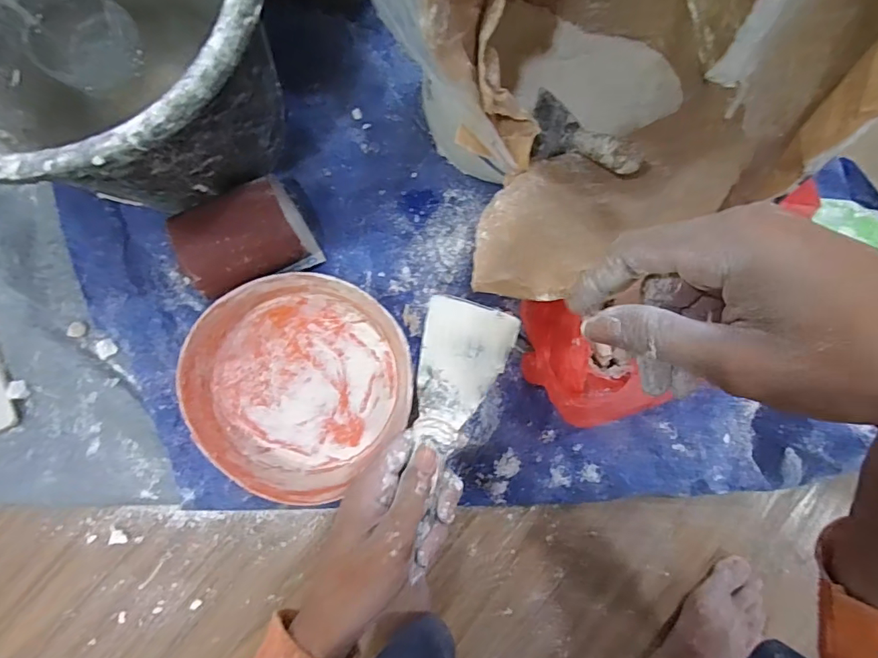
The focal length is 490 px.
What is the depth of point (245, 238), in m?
0.443
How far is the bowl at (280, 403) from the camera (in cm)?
48.8
